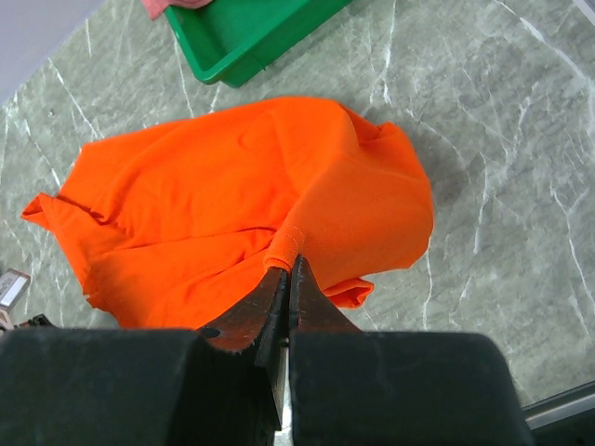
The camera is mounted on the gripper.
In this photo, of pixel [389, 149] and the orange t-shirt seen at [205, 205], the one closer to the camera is pixel [389, 149].
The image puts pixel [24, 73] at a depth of 0.583 metres.
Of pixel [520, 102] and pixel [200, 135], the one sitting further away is pixel [200, 135].
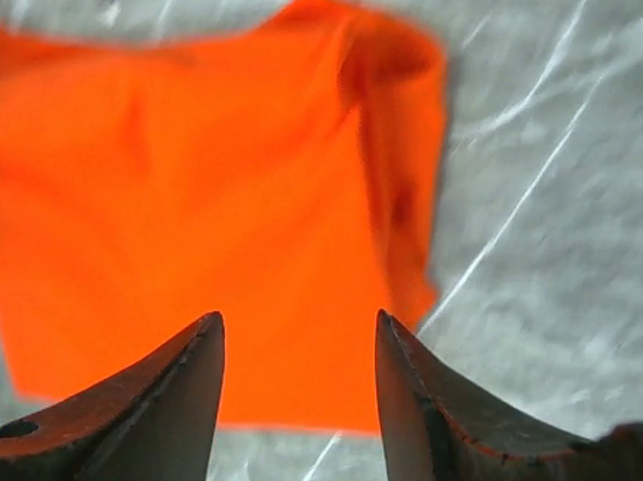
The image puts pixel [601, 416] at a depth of 0.281 metres.
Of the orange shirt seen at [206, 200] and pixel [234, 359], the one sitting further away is pixel [234, 359].
